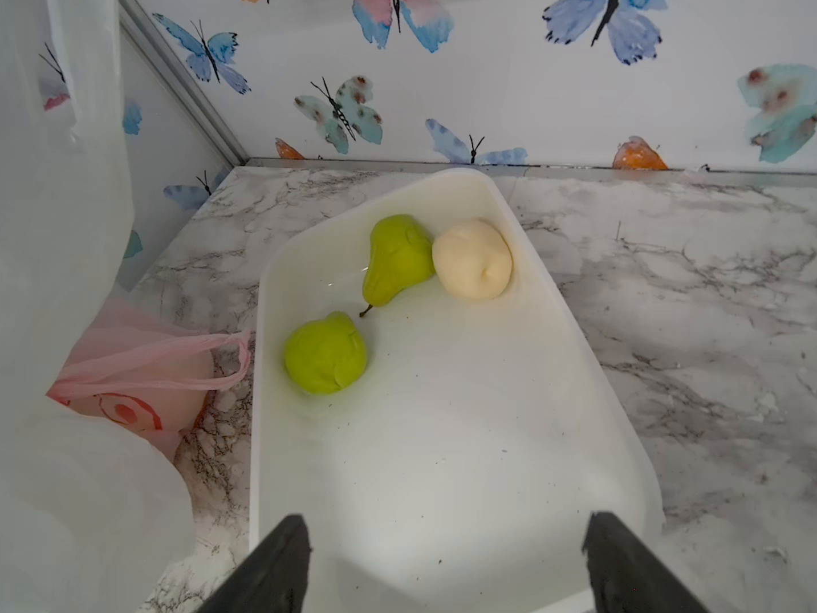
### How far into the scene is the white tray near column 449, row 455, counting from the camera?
31.2cm.

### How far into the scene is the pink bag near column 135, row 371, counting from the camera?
32.9cm.

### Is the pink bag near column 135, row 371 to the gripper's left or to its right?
Left.

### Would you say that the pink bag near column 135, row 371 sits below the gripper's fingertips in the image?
No.

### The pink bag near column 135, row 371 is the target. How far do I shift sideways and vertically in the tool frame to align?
26.2cm left / 9.5cm down.

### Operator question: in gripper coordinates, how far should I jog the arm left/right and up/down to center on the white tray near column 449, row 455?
0.8cm right / 14.3cm down.

